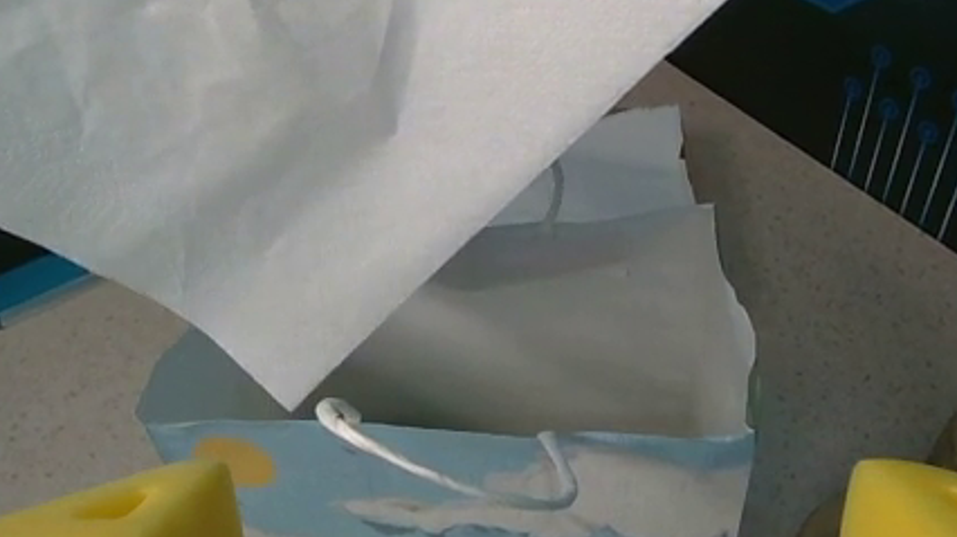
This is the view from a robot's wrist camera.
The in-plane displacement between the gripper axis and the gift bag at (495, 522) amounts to 1.4 cm to the left and 18.4 cm down.
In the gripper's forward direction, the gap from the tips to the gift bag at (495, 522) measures 16.5 cm.
